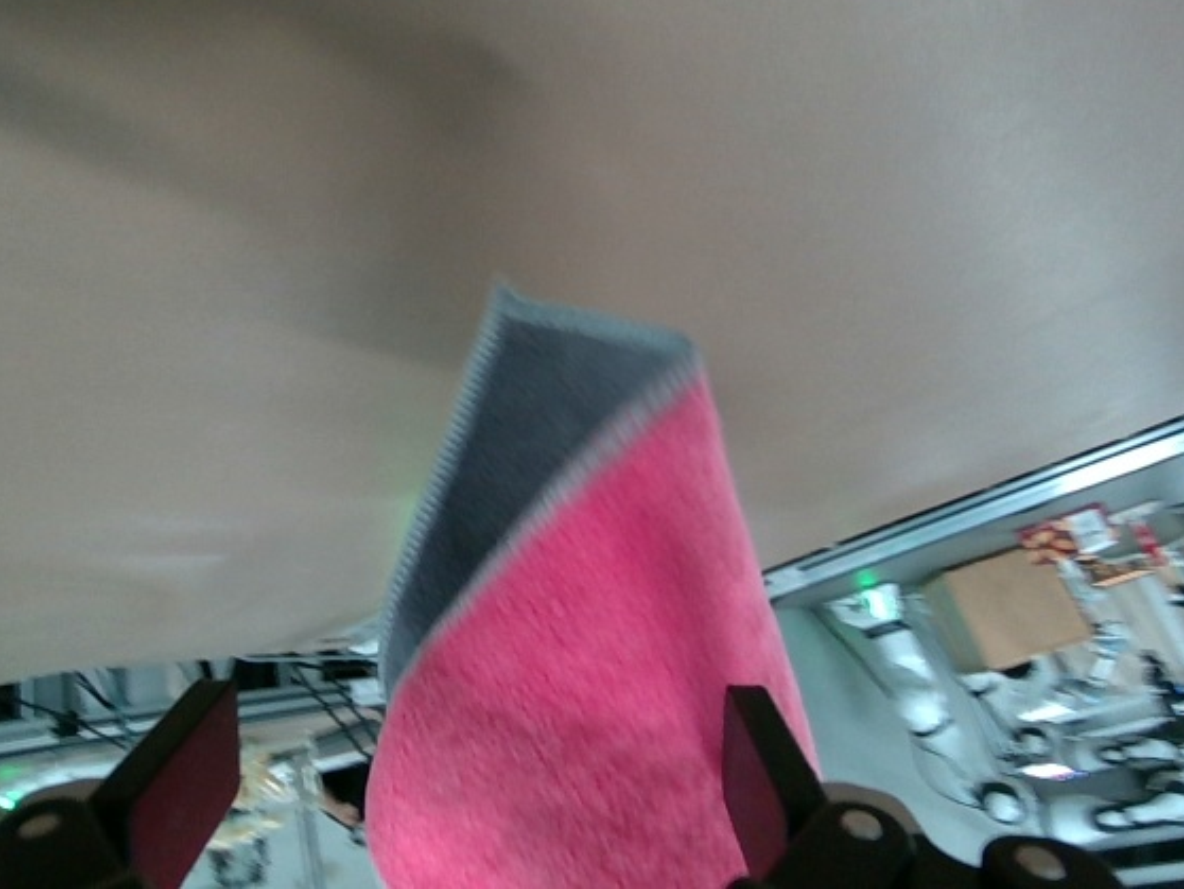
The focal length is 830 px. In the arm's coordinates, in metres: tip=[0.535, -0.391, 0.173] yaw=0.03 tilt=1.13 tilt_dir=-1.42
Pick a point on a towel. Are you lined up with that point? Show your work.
Towel: pixel (584, 720)
Where the gripper would land if lowered vertically: (330, 52)
Error right in the picture ≈ 0.018 m
Error up in the picture ≈ -0.019 m
Picture right, in the arm's axes = (cos(yaw), sin(yaw)) = (cos(0.03), sin(0.03)) = (1.000, 0.030)
Picture up, in the arm's axes = (-sin(yaw), cos(yaw)) = (-0.030, 1.000)
Move = error right * picture right + error up * picture up = 0.018 * (1.000, 0.030) + (-0.019) * (-0.030, 1.000) = (0.019, -0.018) m
Target = tip + move = (0.535, -0.391) + (0.019, -0.018) = (0.554, -0.409) m
Length of the move = sqrt(0.019^2 + (-0.018)^2) = 0.026 m
Lined up (within 0.02 m)? 0.026 >= 0.02, so no
